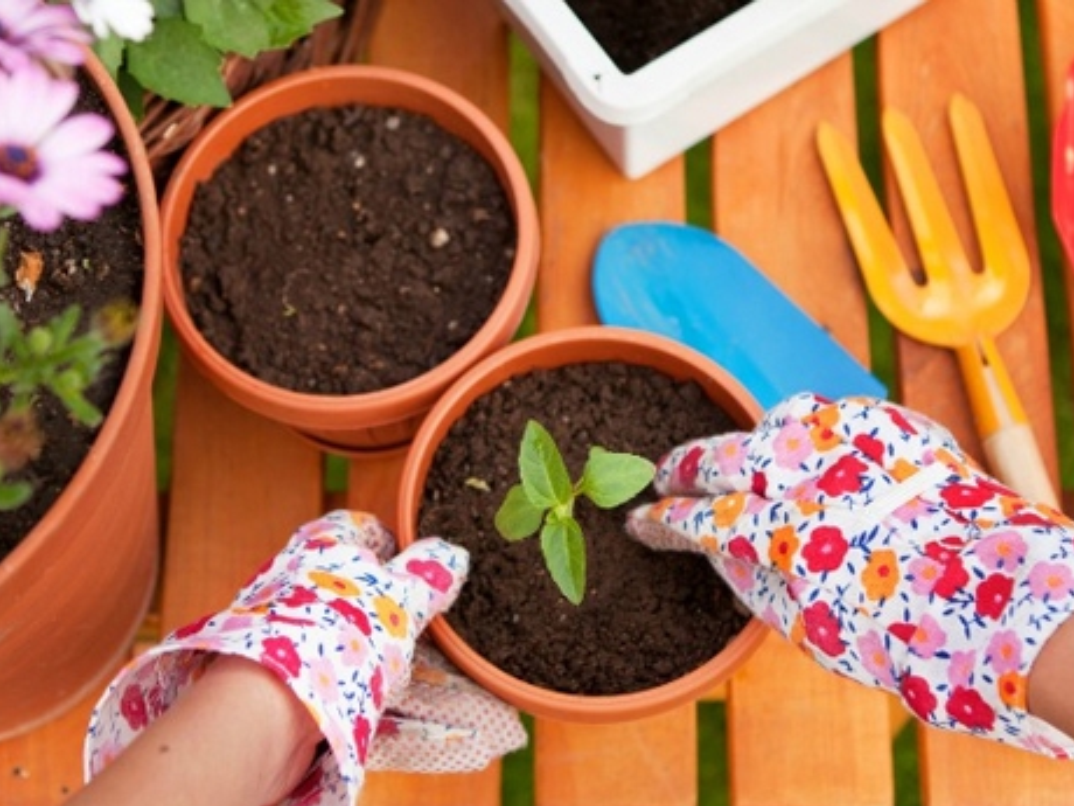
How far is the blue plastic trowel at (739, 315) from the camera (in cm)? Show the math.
Endpoints: (597, 244), (884, 397)
Real size ≈ 19.5 cm
Size in pixels = sqrt((884 - 597)^2 + (397 - 244)^2) = 325 px
Focal length ≈ 1540 px
Distance from the camera = focal length * real size / size in pixels = 1540 * 19.5 / 325 = 92.4 cm
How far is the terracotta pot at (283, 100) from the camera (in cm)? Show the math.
Endpoints: (351, 64), (351, 452)
Real size ≈ 22.2 cm
Size in pixels = 452 - 64 = 388 px
Distance from the camera = focal length * real size / size in pixels = 1540 * 22.2 / 388 = 88.1 cm
